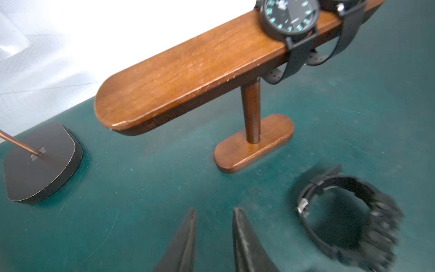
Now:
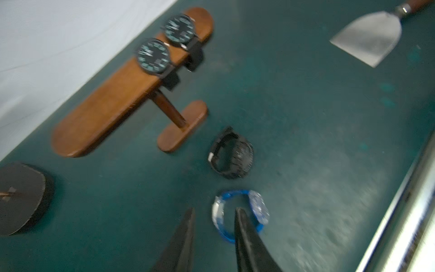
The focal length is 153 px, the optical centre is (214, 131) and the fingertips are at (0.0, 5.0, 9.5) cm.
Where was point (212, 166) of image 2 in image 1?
[303, 222]
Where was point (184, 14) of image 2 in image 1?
out of view
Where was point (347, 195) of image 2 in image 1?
out of view
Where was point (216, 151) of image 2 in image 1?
[310, 198]
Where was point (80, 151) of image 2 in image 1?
[130, 125]
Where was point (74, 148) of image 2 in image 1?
[124, 116]
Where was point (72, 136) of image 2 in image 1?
[128, 97]
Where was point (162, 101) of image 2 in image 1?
[255, 95]
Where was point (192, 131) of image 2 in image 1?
[265, 153]
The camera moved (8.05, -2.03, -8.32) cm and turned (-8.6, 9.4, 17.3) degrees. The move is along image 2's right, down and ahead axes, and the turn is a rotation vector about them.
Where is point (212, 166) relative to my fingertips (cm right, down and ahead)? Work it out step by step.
In image 1: (303, 222)
Lens distortion: small
Corrected for the turn = (303, 222) rotated by (8.6, -9.4, -17.3) degrees = (284, 165)
Parallax in x = 284 − 212 = 72 px
Pixels from centre = 284 − 214 = 70 px
Depth = (focal length × move right − pixels from centre × move ahead) / parallax = (153 × 8.05 − 70 × (-8.32)) / 72 = (1231.65 − (-582.4)) / 72 = 1814.05 / 72 = 25.2 cm
Right of the camera ≈ -0.4 cm
Down from the camera ≈ 5.4 cm
From the fingertips = (right, down, depth) − fingertips = (-0.4, 5.4, 25.2) − (0.0, 5.0, 9.5) = (-0.4, 0.4, 15.7) cm
Between the fingers? no
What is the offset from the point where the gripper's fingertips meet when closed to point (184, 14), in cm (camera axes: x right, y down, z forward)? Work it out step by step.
In image 1: out of view, so can't triangulate
Depth ≈ 18.0 cm
Right of the camera ≈ -3.5 cm
Down from the camera ≈ -13.0 cm
From the fingertips = (right, down, depth) − fingertips = (-3.5, -13.0, 18.0) − (0.0, 5.0, 9.5) = (-3.5, -18.0, 8.5) cm
Between the fingers? no
